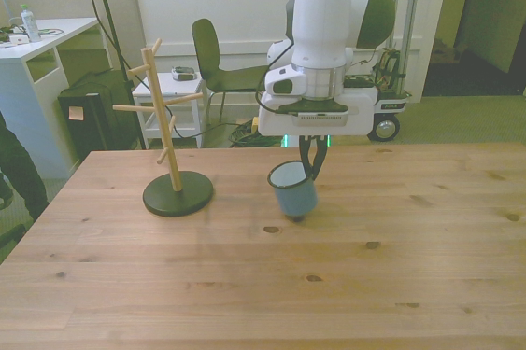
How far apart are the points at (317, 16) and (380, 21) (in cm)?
13.4
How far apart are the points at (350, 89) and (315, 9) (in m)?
0.151
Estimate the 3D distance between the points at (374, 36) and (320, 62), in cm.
12.3
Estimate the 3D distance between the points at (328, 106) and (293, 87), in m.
0.076
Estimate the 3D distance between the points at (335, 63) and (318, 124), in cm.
11.3
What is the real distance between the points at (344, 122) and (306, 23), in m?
0.181
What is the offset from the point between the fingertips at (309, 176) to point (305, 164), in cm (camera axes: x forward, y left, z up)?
-2.7, 1.3, 2.3
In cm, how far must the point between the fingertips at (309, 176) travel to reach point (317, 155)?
5.6
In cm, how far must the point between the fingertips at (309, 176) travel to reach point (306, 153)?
6.0
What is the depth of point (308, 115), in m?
0.614
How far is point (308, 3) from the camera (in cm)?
50.7
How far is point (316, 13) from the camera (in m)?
0.507
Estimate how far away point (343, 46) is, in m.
0.541
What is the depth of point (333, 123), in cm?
62.1
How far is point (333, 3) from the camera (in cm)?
49.9
